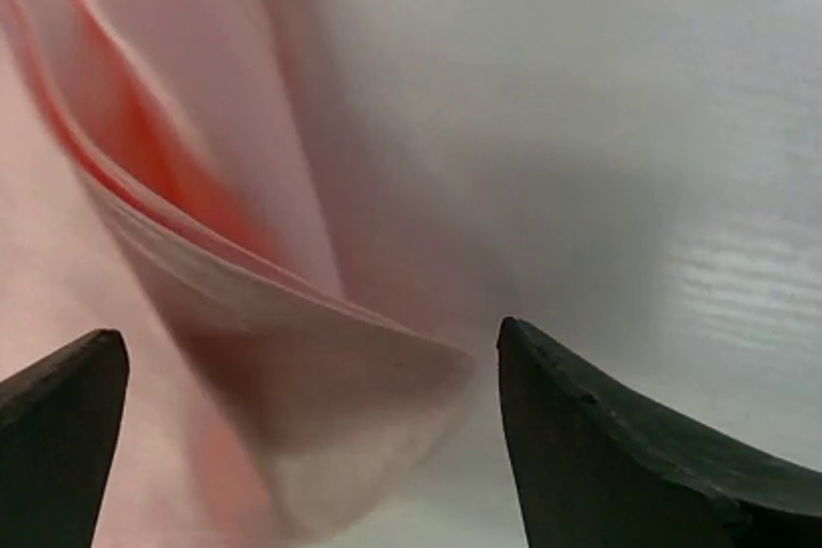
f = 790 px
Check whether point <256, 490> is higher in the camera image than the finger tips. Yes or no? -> no
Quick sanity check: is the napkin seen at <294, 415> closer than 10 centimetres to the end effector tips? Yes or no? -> yes
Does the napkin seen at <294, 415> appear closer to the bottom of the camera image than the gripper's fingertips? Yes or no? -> yes
